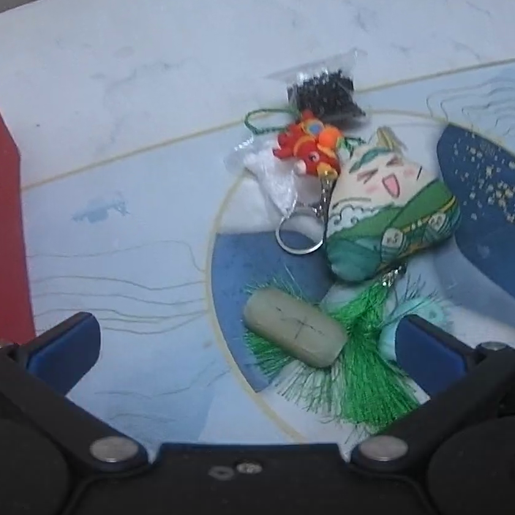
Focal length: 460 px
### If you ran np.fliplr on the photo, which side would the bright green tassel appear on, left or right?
Left.

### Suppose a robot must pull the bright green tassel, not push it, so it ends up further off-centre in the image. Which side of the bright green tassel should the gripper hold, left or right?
Right.

